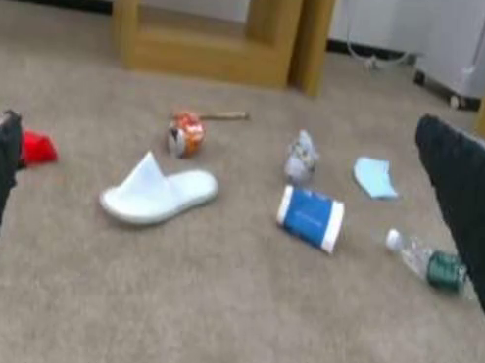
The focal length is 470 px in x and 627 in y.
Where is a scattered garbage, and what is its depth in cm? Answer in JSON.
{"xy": [308, 214], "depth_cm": 90.4}
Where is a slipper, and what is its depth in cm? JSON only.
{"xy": [151, 197], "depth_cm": 86.8}
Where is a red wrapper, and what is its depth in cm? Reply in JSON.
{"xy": [36, 151], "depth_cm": 93.5}
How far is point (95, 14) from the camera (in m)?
2.018
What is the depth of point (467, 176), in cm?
10.4
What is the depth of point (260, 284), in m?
0.785
